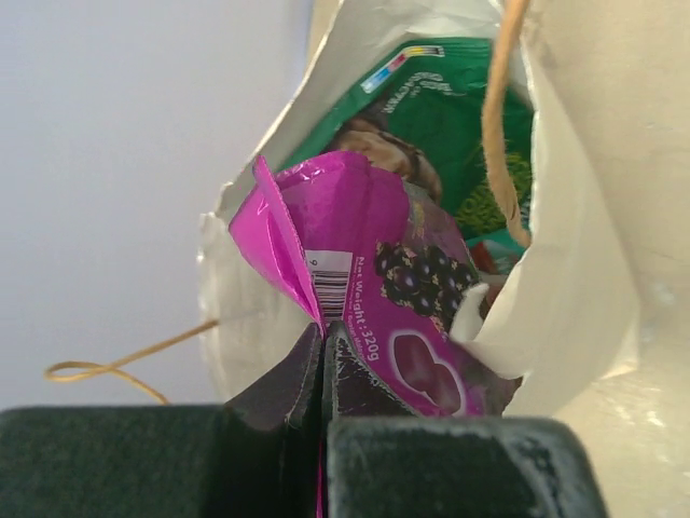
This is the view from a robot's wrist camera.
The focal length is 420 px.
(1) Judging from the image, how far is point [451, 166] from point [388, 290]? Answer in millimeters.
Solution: 170 millimeters
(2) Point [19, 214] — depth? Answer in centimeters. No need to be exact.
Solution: 38 centimeters
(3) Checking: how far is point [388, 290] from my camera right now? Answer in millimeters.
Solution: 164 millimeters
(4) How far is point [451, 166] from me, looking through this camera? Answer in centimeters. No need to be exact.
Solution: 30 centimeters
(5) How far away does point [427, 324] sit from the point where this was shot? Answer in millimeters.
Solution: 169 millimeters
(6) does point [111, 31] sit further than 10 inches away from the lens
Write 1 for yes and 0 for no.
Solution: 1
